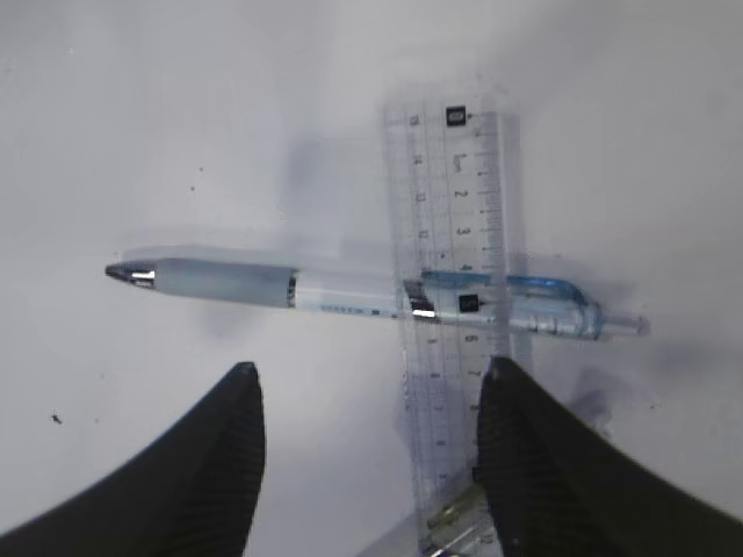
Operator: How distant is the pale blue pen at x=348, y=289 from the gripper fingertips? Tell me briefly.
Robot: Right now, the pale blue pen at x=348, y=289 is 0.043 m from the gripper tips.
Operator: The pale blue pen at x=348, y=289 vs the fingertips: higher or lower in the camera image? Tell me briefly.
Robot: The pale blue pen at x=348, y=289 is higher in the camera image.
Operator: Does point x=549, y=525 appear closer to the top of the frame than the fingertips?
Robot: No.
